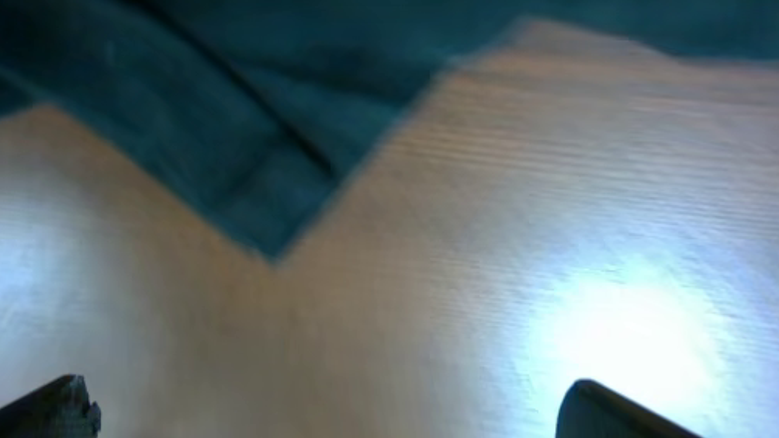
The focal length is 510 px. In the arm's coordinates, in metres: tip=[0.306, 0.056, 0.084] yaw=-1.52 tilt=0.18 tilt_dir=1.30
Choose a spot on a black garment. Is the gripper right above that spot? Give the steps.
Black garment: at (239, 55)
Going straight down, the gripper lands at: (373, 221)
Offset right in the image ≈ -0.047 m
Offset up in the image ≈ 0.056 m
Image right, in the arm's axes = (cos(yaw), sin(yaw)) = (cos(-1.52), sin(-1.52)) = (0.051, -0.999)
Image up, in the arm's axes = (-sin(yaw), cos(yaw)) = (0.999, 0.051)
Move = offset right × image right + offset up × image up = -0.047 × (0.051, -0.999) + 0.056 × (0.999, 0.051) = (0.054, 0.050) m
New position = tip + move = (0.306, 0.056) + (0.054, 0.050) = (0.360, 0.106) m
Distance to move = √(0.054² + 0.050²) = 0.074 m
Lined up (within 0.02 m)? 0.074 ≥ 0.02, so no
